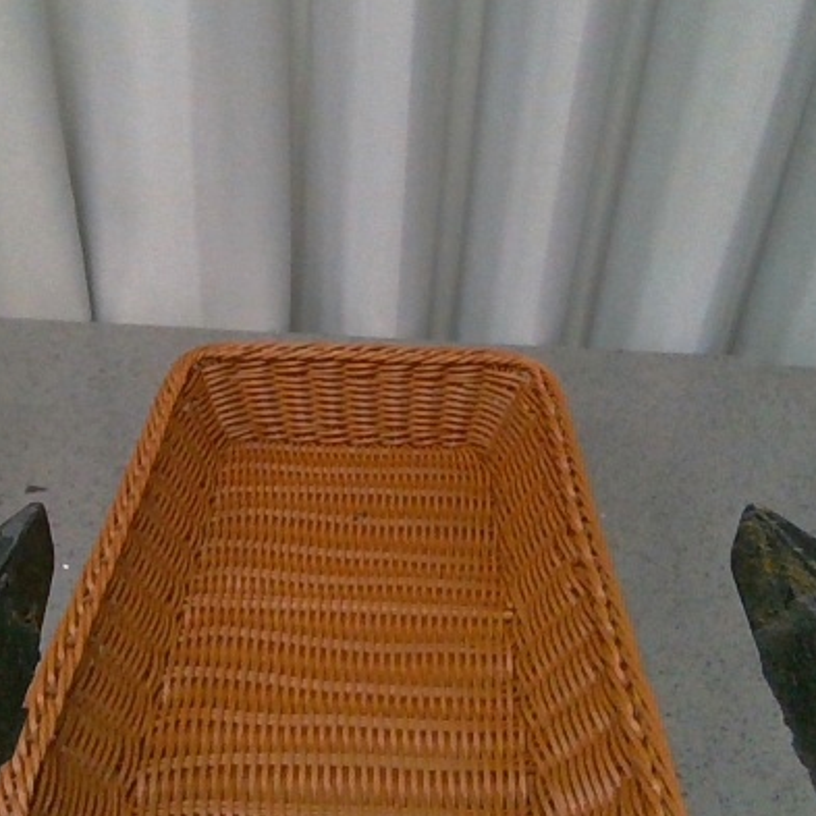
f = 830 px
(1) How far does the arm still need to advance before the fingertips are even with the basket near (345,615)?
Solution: 0.220m
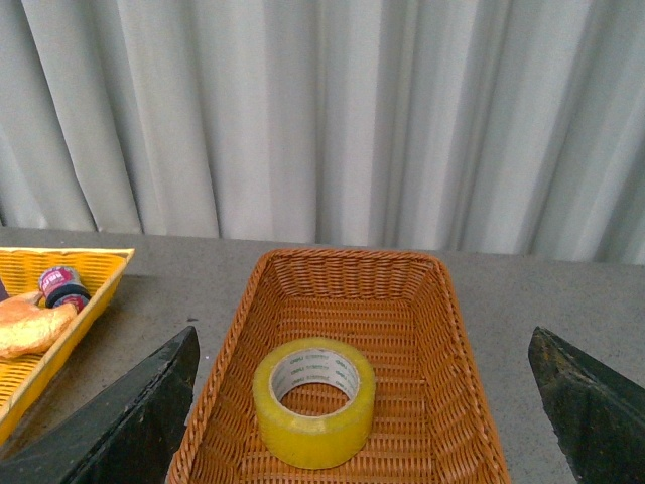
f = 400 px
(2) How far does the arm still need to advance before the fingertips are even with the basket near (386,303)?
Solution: 0.351m
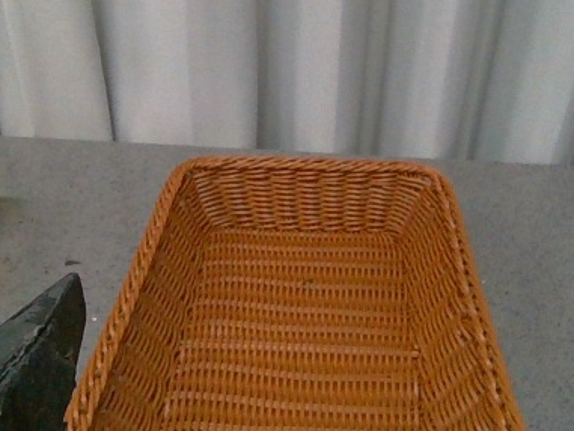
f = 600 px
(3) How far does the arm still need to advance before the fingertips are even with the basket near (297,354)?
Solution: 0.220m
